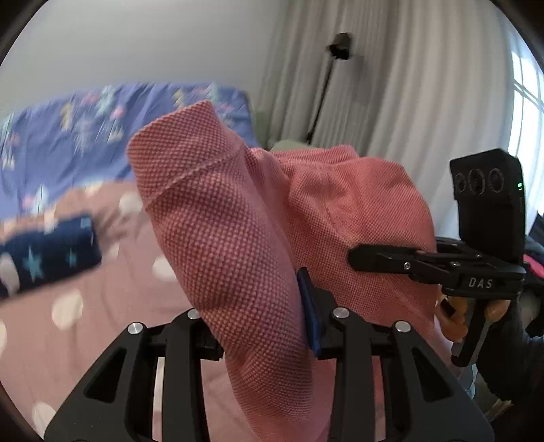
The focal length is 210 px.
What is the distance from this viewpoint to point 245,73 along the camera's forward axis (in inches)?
47.64

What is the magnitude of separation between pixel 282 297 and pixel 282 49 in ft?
5.55

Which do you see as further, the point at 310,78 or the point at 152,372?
the point at 310,78

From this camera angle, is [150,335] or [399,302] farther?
[399,302]

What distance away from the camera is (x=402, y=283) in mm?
116

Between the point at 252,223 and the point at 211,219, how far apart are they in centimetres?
1.5

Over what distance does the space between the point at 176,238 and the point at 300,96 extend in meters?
1.42

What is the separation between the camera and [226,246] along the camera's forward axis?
67 millimetres

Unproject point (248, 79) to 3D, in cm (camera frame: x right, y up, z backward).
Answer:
(-14.8, 102.0, -125.8)

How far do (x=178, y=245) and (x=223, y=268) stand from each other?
0.68 inches

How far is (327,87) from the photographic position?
3.429ft

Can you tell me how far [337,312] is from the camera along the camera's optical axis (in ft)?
0.25

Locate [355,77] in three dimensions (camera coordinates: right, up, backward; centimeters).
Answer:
(47.7, 79.0, -88.2)

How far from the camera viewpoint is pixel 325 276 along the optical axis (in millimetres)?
128

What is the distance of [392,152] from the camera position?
95.3 cm

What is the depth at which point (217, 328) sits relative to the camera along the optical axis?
0.219ft

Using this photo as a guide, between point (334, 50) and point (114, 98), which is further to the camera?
point (334, 50)
